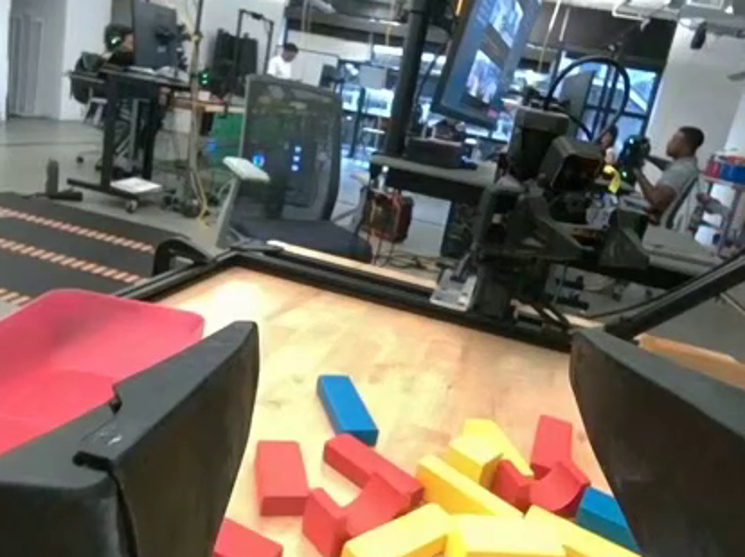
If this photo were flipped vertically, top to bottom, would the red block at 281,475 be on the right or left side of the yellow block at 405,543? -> left
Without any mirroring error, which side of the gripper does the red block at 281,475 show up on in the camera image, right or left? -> left
